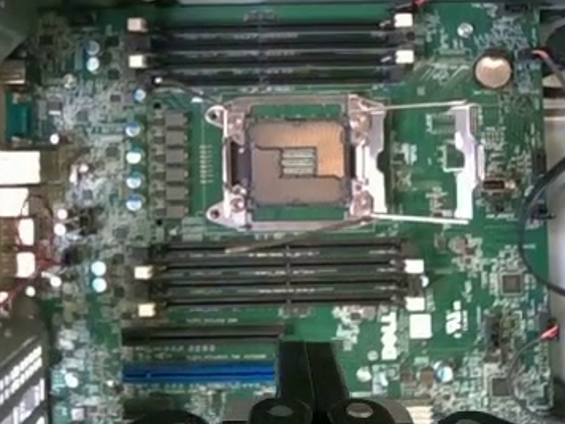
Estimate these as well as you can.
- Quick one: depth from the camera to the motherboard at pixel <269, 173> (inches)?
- 14.0 inches.
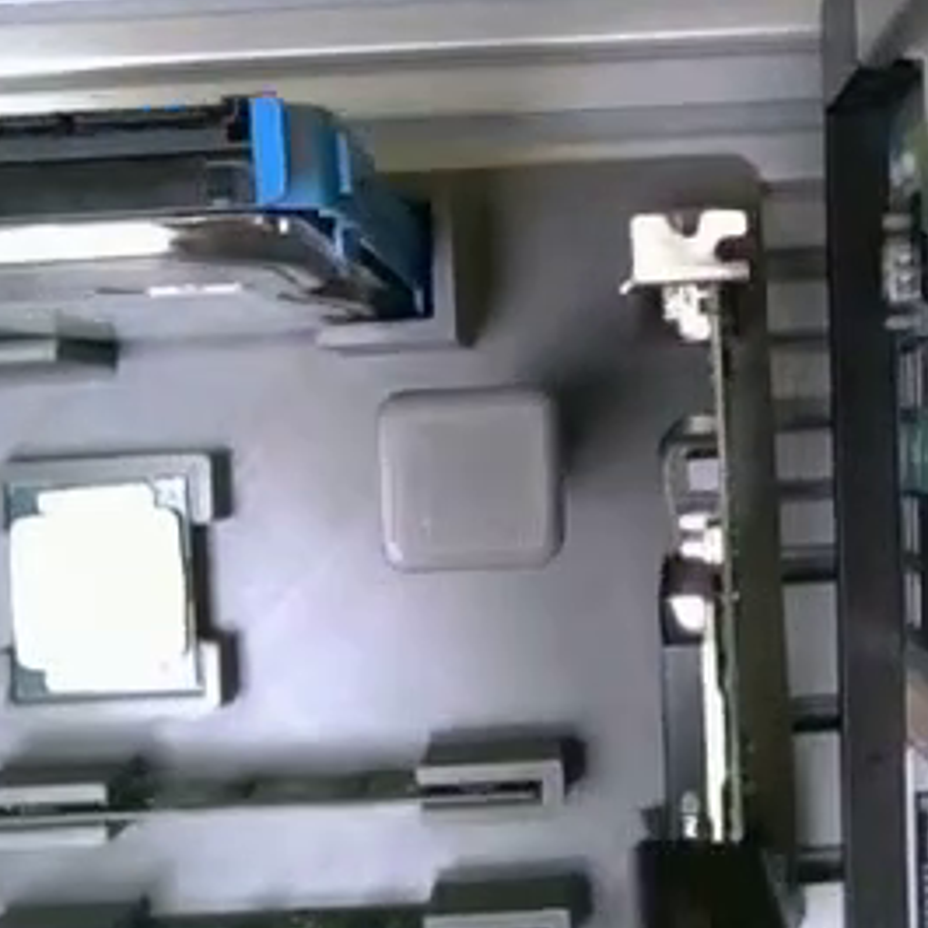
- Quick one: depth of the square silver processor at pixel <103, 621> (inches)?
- 13.5 inches.
